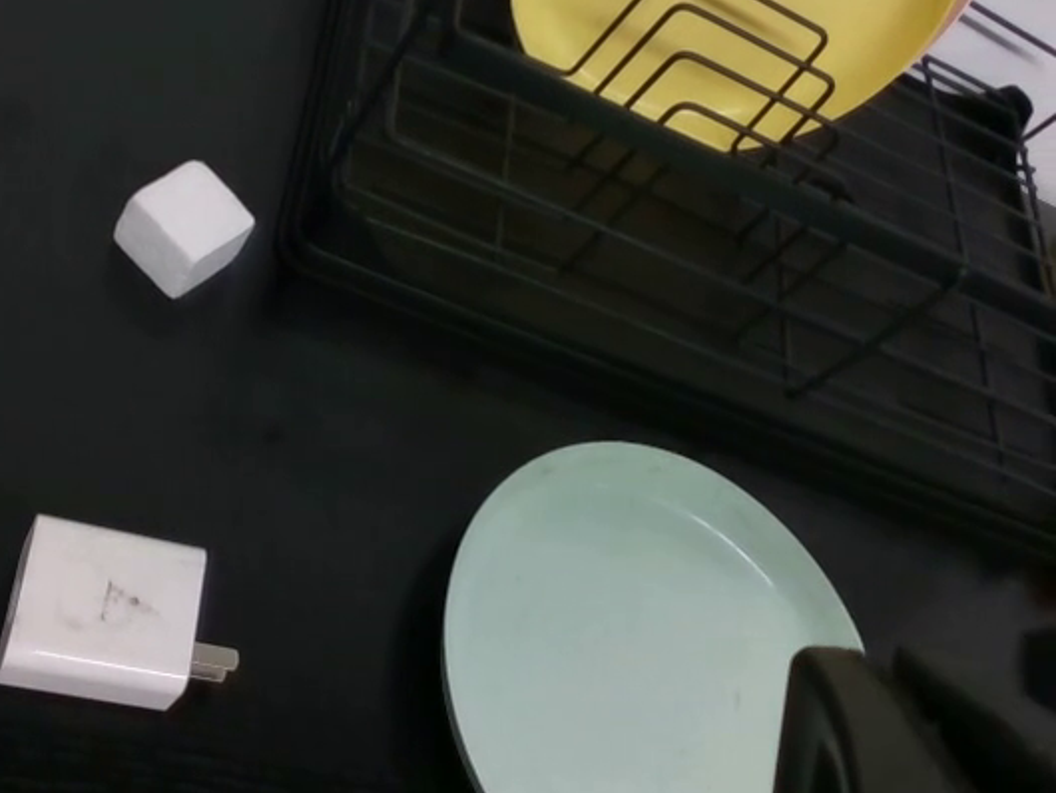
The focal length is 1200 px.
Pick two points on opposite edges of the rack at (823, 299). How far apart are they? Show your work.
Actual size ≈ 19.1 cm
Edge pixels: (641, 407), (790, 10)
Size in pixels = √((790 - 641)² + (407 - 10)²) = 424 px
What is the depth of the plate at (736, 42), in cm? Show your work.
Actual size ≈ 17.9 cm
Edge pixels: (523, 42), (929, 42)
Size in pixels = 929 - 523 = 406 px
Distance from the camera = focal length × actual size / size in pixels = 1200 × 17.9 / 406 = 52.9 cm
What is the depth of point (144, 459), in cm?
42.7
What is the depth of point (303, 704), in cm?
40.7
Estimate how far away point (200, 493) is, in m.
0.430
